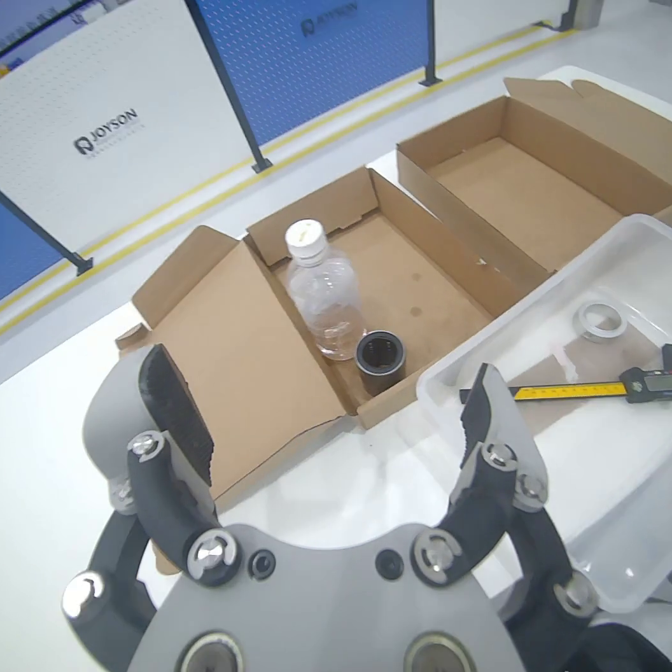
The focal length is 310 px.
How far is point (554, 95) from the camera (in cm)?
48.6
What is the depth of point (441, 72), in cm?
216.2
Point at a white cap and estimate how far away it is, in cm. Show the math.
Position in the image: (304, 237)
Opposite edges: (286, 244), (325, 233)
Size in the image = sqrt((325 - 286)^2 + (244 - 233)^2) = 41 px
Actual size ≈ 3.1 cm
Distance = focal length * actual size / size in the image = 310 * 3.1 / 41 = 23.4 cm
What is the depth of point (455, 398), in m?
0.331
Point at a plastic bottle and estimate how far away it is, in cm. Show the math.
Position in the image: (321, 279)
Opposite edges: (296, 305), (355, 272)
Size in the image = sqrt((355 - 296)^2 + (305 - 272)^2) = 68 px
Actual size ≈ 6.4 cm
Distance = focal length * actual size / size in the image = 310 * 6.4 / 68 = 29.2 cm
